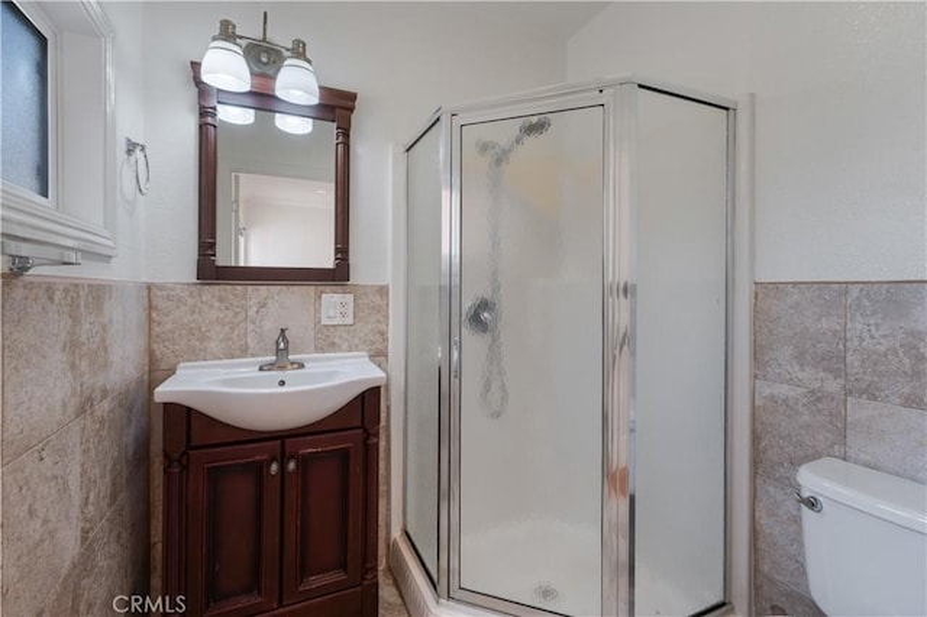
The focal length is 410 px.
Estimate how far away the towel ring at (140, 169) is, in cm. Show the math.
Opposite edges: (133, 139), (143, 195)
Actual size ~ 18.5 cm
Apparent size = sqrt((143 - 133)**2 + (195 - 139)**2) = 57 px
Depth = focal length * actual size / apparent size = 410 * 18.5 / 57 = 133.1 cm
